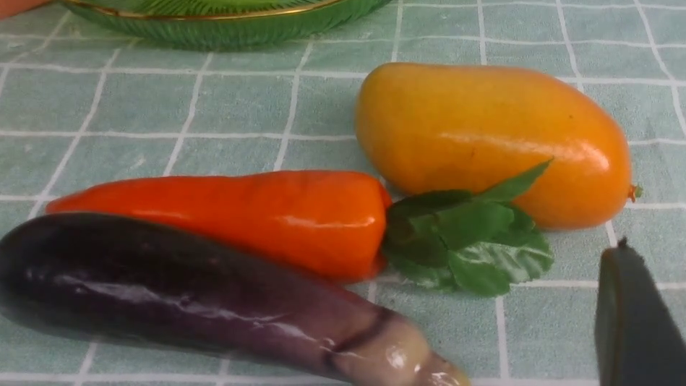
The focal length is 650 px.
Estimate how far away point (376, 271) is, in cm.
24.3
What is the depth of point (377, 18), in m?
0.387
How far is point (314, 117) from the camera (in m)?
0.323
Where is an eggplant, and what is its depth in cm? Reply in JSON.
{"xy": [113, 276], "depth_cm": 21.0}
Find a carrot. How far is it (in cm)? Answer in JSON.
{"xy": [299, 217], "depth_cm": 23.5}
